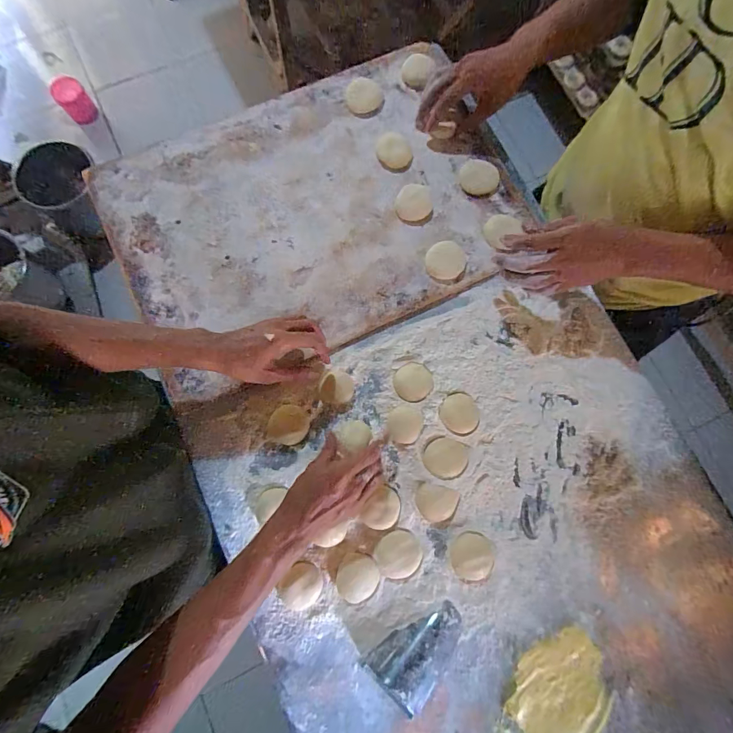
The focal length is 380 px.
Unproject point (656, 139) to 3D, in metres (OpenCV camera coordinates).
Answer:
(0.344, -0.269, 0.447)

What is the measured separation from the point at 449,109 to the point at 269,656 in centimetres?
80.1

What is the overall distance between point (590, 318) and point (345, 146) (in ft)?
1.513

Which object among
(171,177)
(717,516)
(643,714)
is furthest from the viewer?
(171,177)

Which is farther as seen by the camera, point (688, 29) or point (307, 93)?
point (307, 93)

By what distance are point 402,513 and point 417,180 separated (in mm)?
494

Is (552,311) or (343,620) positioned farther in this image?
(552,311)

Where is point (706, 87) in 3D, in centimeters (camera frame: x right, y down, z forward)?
(34.5, -28.4, 38.3)

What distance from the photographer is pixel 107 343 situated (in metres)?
0.411

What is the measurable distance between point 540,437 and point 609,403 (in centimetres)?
11.0

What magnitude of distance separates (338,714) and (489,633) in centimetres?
20.7

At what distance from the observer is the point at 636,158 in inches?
18.85

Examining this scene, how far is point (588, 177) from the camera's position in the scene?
1.822ft

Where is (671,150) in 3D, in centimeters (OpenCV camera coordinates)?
(35.1, -24.9, 43.4)

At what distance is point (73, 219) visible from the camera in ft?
4.852

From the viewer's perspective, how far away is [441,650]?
1.501 ft

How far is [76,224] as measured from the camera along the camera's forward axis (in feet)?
4.880

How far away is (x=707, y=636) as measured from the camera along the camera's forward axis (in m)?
0.488

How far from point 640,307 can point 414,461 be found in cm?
44.2

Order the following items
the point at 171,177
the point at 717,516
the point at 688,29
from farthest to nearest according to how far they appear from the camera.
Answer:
the point at 171,177 → the point at 717,516 → the point at 688,29

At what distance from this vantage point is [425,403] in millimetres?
516

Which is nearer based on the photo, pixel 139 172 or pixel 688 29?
pixel 688 29

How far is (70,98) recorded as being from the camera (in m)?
1.711
